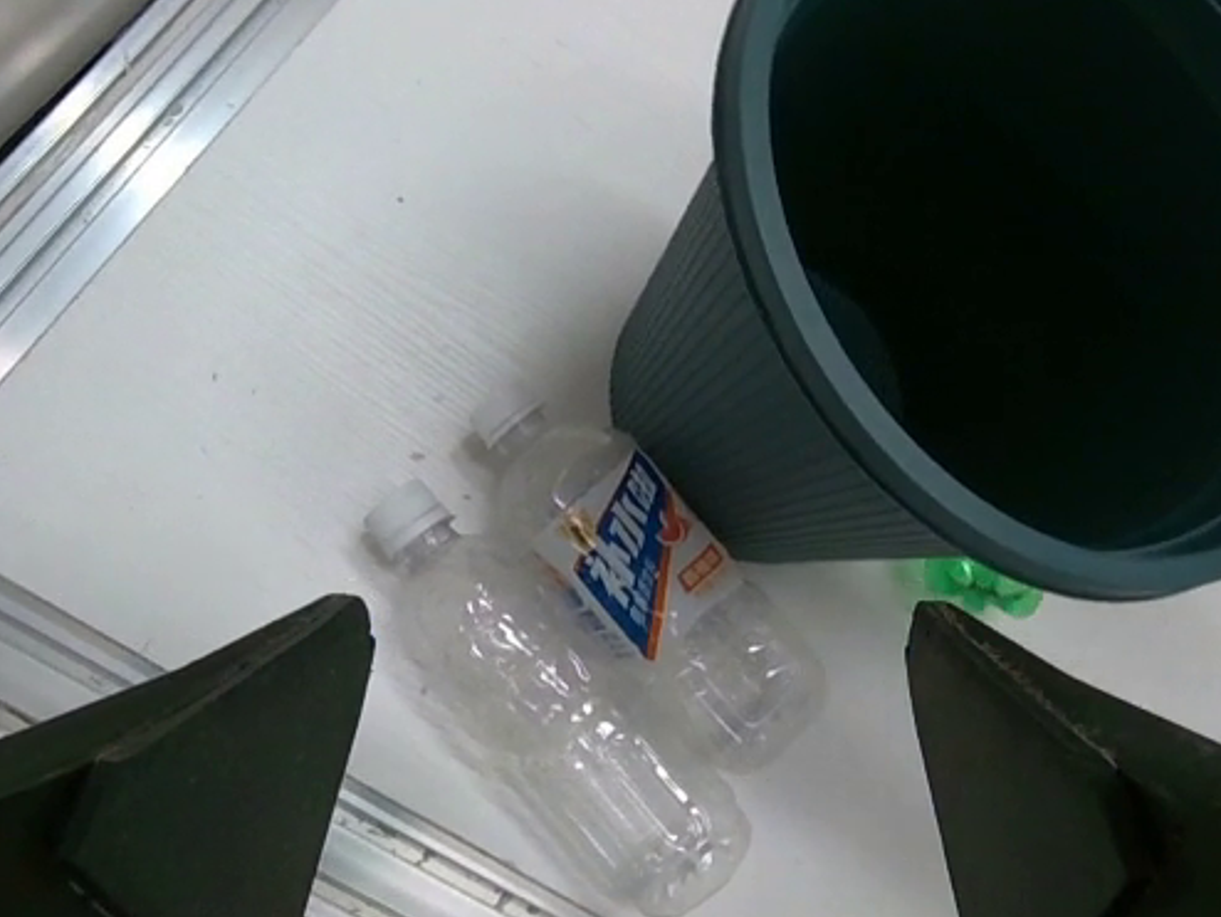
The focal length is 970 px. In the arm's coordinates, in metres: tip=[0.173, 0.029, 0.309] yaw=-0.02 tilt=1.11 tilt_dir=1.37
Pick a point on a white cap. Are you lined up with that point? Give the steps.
White cap: pixel (409, 507)
Going straight down, the gripper lands at: (419, 673)
Gap right in the image ≈ -0.012 m
Gap up in the image ≈ 0.066 m
Image right, in the arm's axes = (cos(yaw), sin(yaw)) = (cos(-0.02), sin(-0.02)) = (1.000, -0.020)
Image up, in the arm's axes = (-sin(yaw), cos(yaw)) = (0.020, 1.000)
Move = gap right × image right + gap up × image up = -0.012 × (1.000, -0.020) + 0.066 × (0.020, 1.000) = (-0.011, 0.066) m
New position = tip + move = (0.173, 0.029) + (-0.011, 0.066) = (0.162, 0.095) m
Length of the move = √((-0.011)² + 0.066²) = 0.067 m
Lined up (within 0.02 m)? 0.067 ≥ 0.02, so no
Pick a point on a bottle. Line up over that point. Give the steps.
Bottle: pixel (651, 824)
Going straight down, the gripper lands at: (419, 673)
Gap right in the image ≈ 0.090 m
Gap up in the image ≈ -0.061 m
Image right, in the arm's axes = (cos(yaw), sin(yaw)) = (cos(-0.02), sin(-0.02)) = (1.000, -0.020)
Image up, in the arm's axes = (-sin(yaw), cos(yaw)) = (0.020, 1.000)
Move = gap right × image right + gap up × image up = 0.090 × (1.000, -0.020) + (-0.061) × (0.020, 1.000) = (0.089, -0.063) m
New position = tip + move = (0.173, 0.029) + (0.089, -0.063) = (0.262, -0.034) m
Length of the move = √(0.089² + (-0.063)²) = 0.109 m
Lined up already (within 0.02 m)? 0.109 ≥ 0.02, so no
